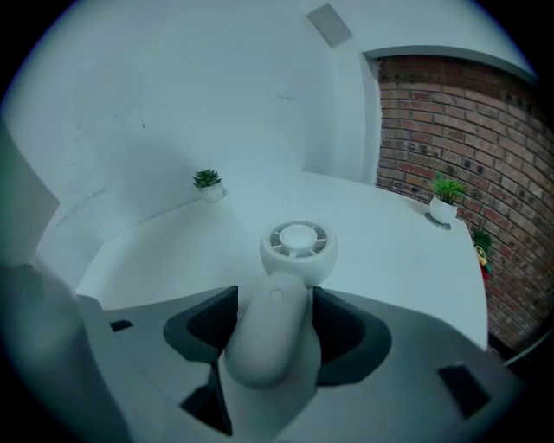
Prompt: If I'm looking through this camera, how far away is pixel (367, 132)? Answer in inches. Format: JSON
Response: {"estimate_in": 19.1}

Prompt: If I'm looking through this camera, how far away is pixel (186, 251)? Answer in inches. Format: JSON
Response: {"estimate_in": 7.1}

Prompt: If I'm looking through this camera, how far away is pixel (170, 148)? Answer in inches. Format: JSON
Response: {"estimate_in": 10.1}

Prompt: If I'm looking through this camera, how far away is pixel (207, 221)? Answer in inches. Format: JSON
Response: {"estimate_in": 9.8}

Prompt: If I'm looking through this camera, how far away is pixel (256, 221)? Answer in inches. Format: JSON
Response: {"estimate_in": 9.2}

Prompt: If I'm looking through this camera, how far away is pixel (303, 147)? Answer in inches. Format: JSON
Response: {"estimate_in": 19.6}

